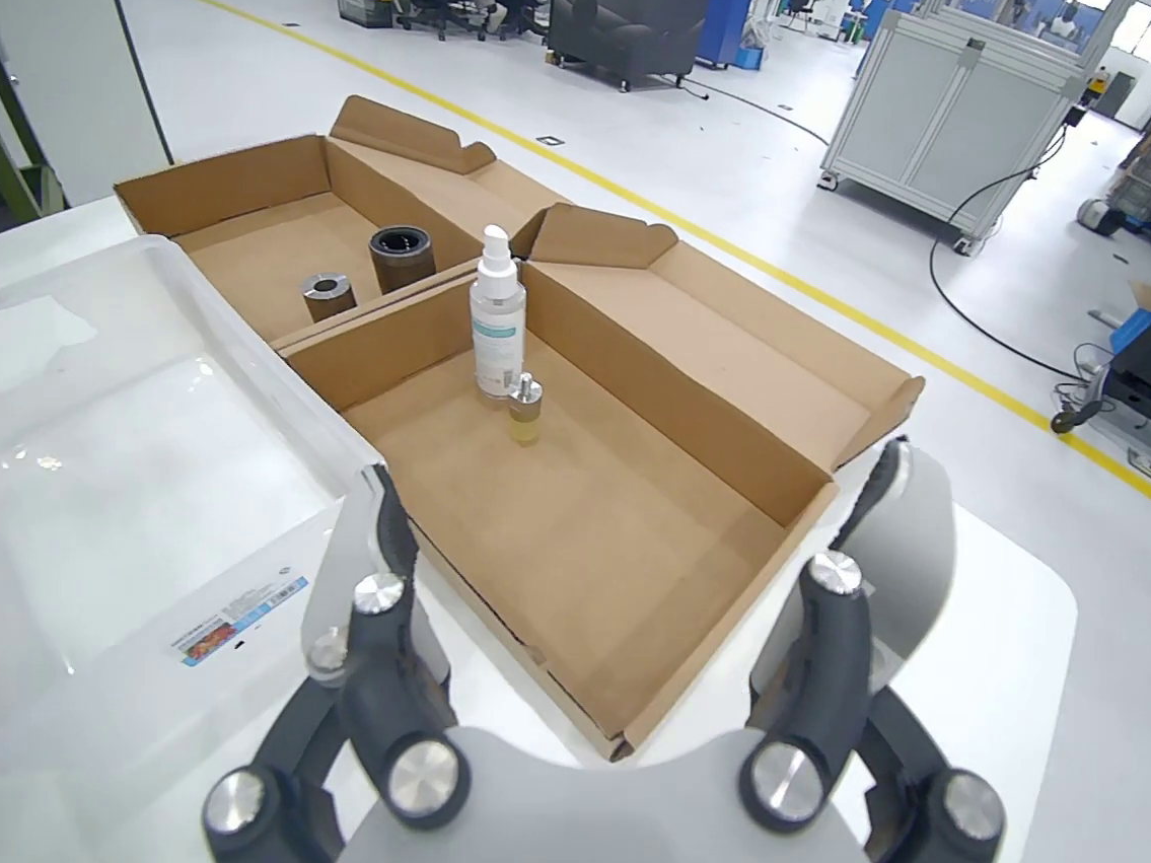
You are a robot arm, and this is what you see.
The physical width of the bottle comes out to 40 mm.
